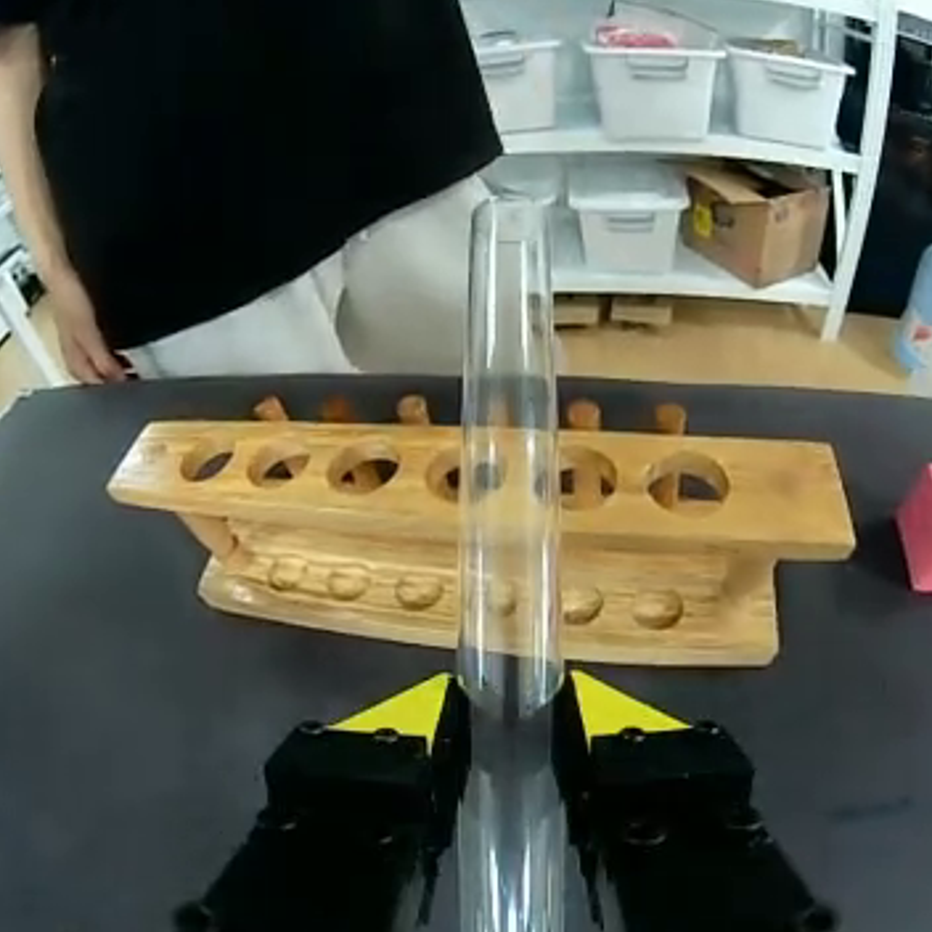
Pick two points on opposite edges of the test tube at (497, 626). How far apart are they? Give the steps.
Real size ≈ 1.7 cm
Edges: (462, 626), (557, 626)
Size in pixels = 557 - 462 = 95 px
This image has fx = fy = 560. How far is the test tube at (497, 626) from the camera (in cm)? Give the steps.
Depth = focal length × real size / size in pixels = 560 × 1.7 / 95 = 10.0 cm
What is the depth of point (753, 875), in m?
0.055
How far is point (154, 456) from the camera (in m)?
0.170
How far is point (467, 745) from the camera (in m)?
0.097
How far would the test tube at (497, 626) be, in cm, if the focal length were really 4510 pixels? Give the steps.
Depth = focal length × real size / size in pixels = 4510 × 1.7 / 95 = 80.7 cm
